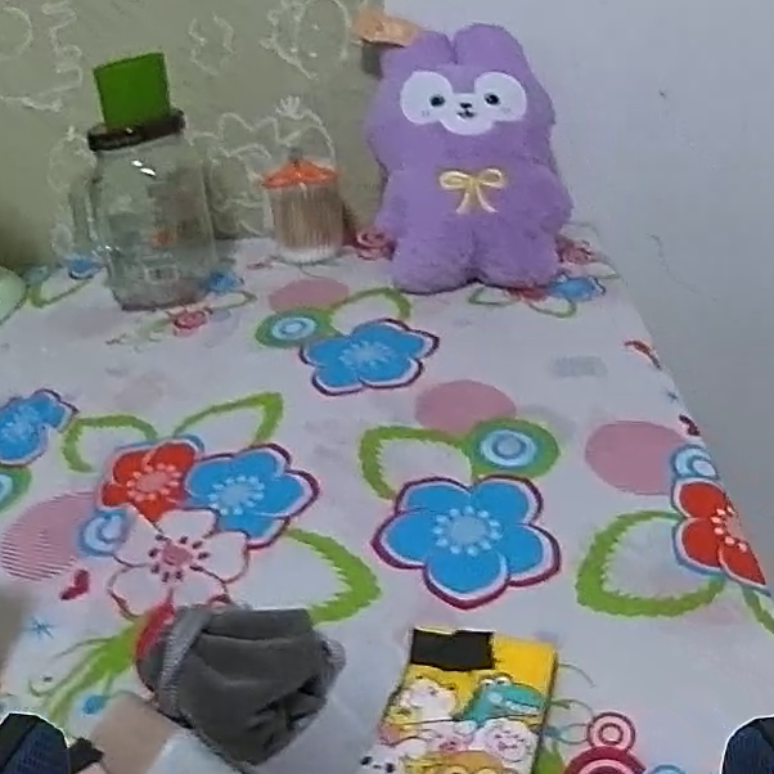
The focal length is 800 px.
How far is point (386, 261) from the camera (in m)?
0.598
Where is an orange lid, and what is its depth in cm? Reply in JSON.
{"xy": [300, 176], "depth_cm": 54.0}
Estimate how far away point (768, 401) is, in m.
0.767
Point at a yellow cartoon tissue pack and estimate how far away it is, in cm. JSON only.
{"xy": [466, 737], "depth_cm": 23.5}
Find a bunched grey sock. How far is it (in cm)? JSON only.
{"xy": [253, 666], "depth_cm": 25.3}
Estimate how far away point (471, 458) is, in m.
0.388
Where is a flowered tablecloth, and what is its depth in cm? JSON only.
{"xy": [466, 531], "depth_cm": 34.8}
